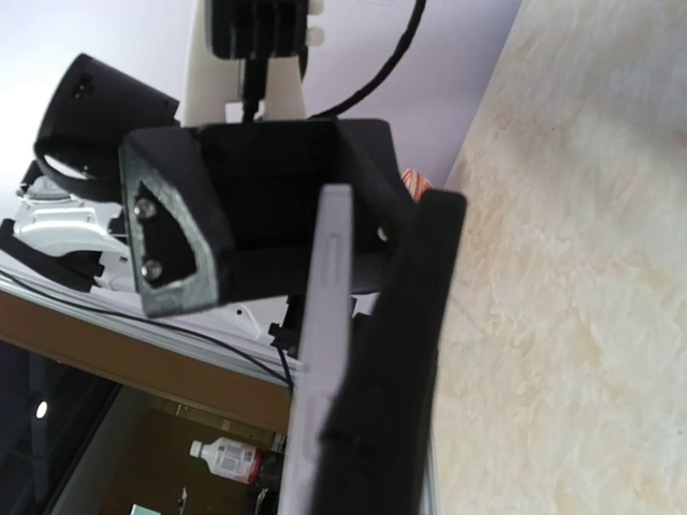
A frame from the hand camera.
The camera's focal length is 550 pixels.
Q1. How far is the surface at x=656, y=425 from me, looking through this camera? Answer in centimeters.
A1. approximately 19.6 cm

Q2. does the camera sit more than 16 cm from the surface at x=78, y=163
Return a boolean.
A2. true

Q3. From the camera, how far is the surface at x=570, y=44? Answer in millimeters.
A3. approximately 404 mm

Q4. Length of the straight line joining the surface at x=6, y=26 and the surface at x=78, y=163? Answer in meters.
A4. approximately 0.599 m

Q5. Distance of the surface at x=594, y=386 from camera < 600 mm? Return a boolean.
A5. true

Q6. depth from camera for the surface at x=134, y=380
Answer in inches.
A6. approximately 67.6 in

